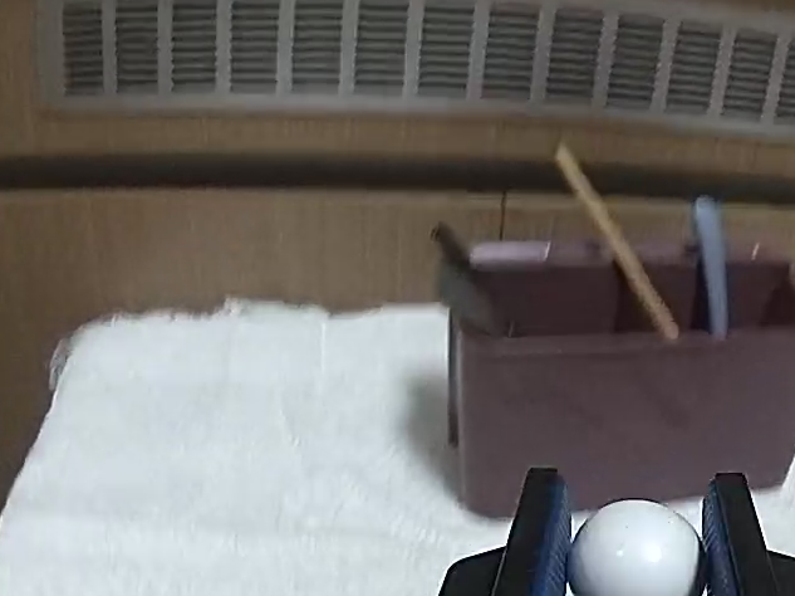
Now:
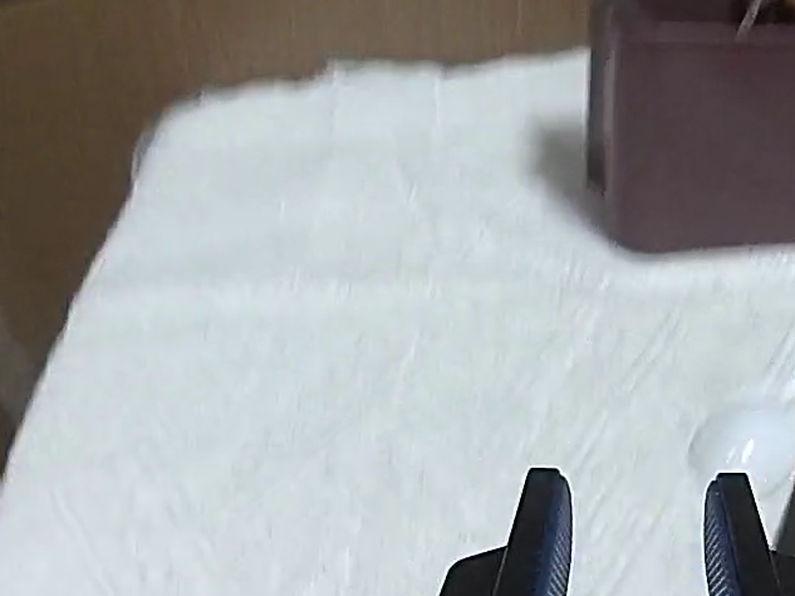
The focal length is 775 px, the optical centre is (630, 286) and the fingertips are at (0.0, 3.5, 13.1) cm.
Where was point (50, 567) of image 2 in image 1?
out of view
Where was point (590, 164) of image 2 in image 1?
[451, 426]
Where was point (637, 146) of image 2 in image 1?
[483, 429]
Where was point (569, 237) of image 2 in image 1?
[427, 499]
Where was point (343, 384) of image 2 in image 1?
out of view
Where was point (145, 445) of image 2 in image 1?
out of view
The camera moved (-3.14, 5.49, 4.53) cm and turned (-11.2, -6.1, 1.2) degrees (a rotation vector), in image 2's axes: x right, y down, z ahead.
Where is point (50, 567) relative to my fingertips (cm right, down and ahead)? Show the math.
Match in image 1: out of view, so can't triangulate
Estimated depth ≈ 18.6 cm
Right of the camera ≈ -18.8 cm
Down from the camera ≈ 9.1 cm
From the fingertips = (right, down, depth) - fingertips = (-18.8, 9.1, 18.6) - (0.0, 3.5, 13.1) = (-18.8, 5.6, 5.5) cm
Between the fingers? no
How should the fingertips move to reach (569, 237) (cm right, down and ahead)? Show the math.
Match in image 1: (427, 499)
Lens distortion: too large to triangulate
Estimated depth ≈ 34.1 cm
Right of the camera = (x - centre x) · depth / focal length = (569 - 630) · 34.1 / 775 = -2.7 cm
Down from the camera = (y - centre y) · depth / focal length = (237 - 286) · 34.1 / 775 = -2.2 cm
From the fingertips = (right, down, depth) - fingertips = (-2.7, -2.2, 34.1) - (0.0, 3.5, 13.1) = (-2.7, -5.7, 21.0) cm
Between the fingers? no
